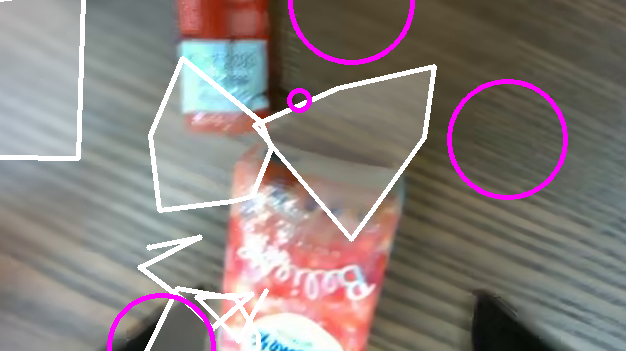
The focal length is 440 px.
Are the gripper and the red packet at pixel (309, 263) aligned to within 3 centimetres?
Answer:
yes
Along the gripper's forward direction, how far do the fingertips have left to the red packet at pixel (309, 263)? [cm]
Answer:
3.4 centimetres
